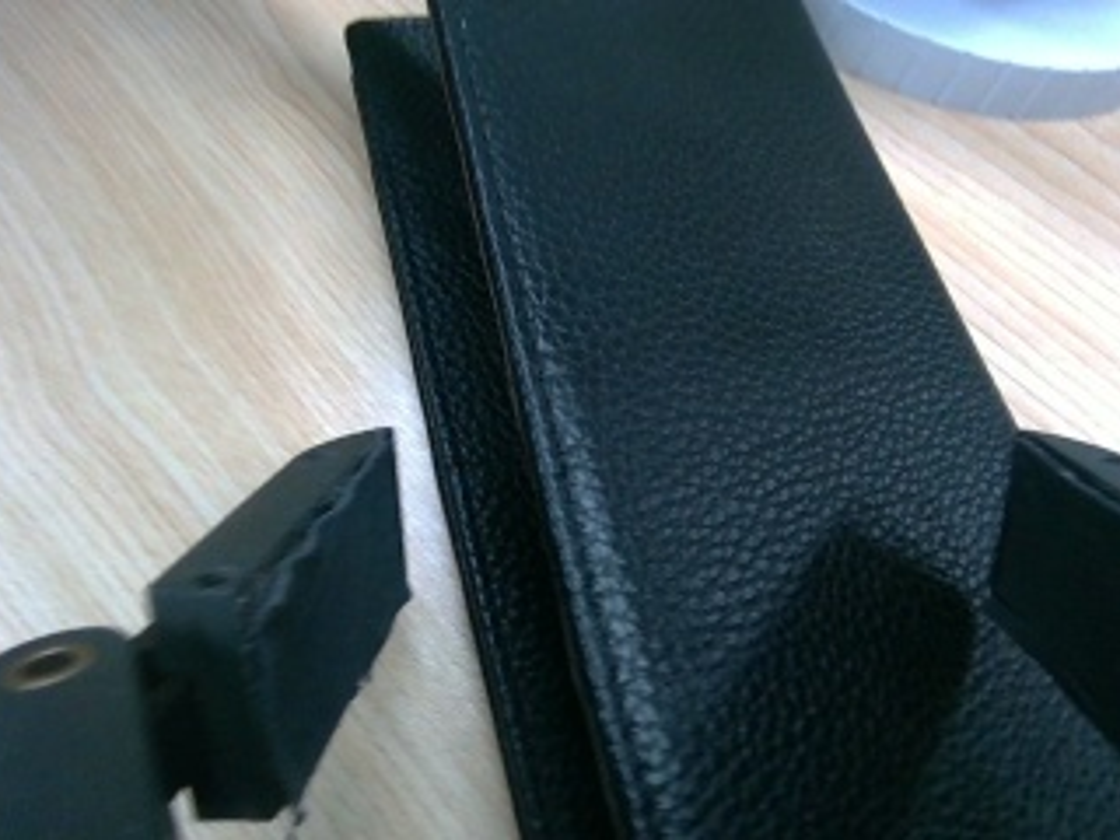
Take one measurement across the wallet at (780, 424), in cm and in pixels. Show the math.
Actual size ≈ 8.2 cm
Edge pixels: (447, 502), (986, 377)
Apparent size = √((986 − 447)² + (502 − 377)²) = 553 px
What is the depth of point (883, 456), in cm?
9.6
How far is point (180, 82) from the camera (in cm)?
14.7
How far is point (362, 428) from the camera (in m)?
0.126
